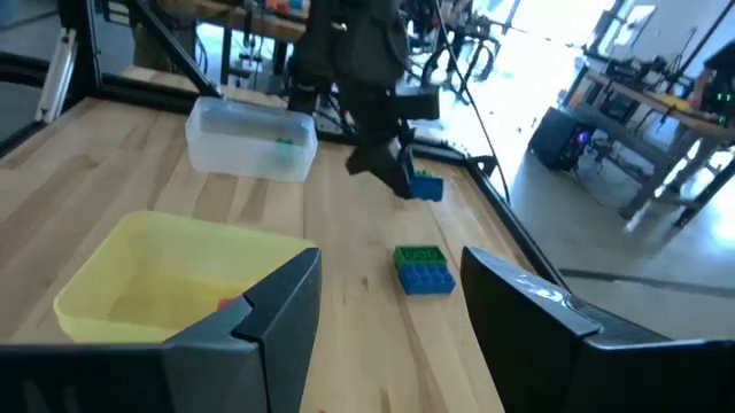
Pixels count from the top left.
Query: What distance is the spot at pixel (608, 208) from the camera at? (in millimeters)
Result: 3025
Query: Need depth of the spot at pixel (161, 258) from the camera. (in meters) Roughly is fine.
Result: 0.38
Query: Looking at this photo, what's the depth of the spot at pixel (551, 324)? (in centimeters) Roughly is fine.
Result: 7
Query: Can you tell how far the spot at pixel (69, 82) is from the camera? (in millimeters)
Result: 577
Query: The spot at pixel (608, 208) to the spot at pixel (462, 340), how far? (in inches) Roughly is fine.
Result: 126
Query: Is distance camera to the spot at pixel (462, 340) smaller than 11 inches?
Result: no
